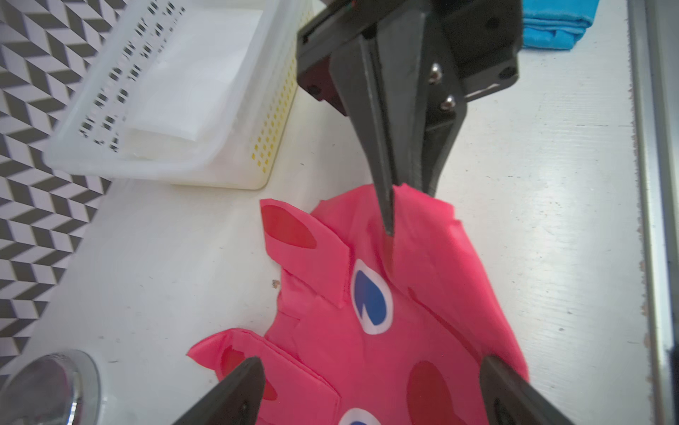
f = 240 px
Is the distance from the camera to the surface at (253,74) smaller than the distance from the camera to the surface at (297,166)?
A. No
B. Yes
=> B. Yes
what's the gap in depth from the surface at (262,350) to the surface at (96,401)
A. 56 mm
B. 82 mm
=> A. 56 mm
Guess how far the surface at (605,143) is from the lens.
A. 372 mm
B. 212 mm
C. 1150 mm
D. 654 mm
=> B. 212 mm
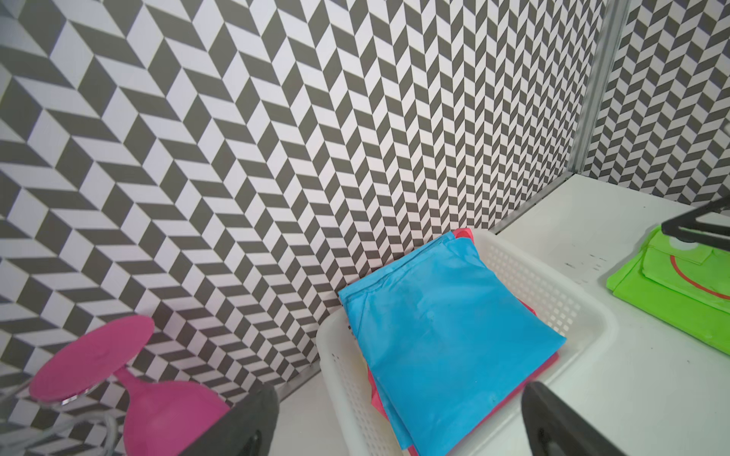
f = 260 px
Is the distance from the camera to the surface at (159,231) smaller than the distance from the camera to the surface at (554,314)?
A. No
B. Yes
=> B. Yes
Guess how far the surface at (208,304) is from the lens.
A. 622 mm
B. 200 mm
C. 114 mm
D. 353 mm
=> D. 353 mm
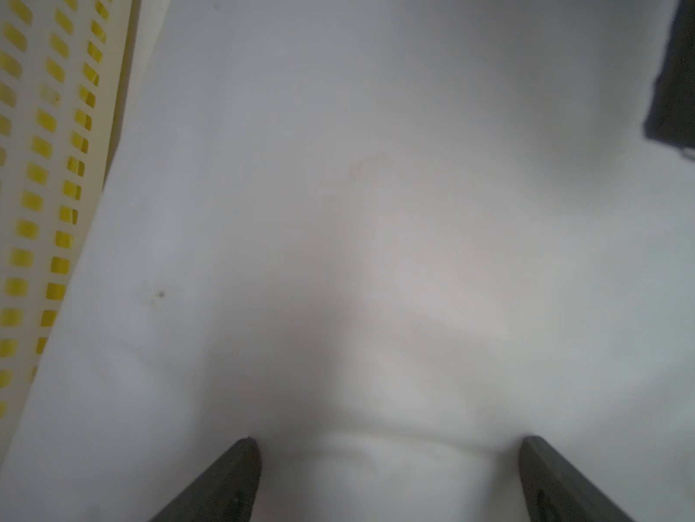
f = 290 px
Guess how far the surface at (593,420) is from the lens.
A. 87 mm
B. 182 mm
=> A. 87 mm
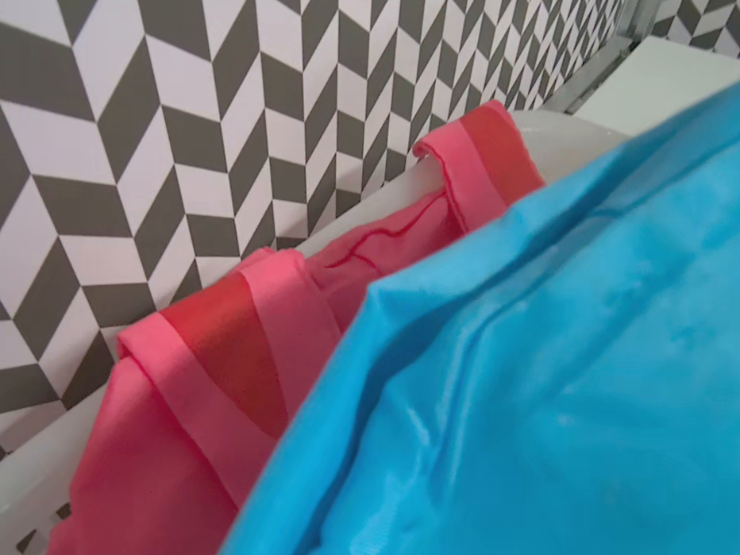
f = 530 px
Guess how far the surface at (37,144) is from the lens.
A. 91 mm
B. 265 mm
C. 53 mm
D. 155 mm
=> D. 155 mm
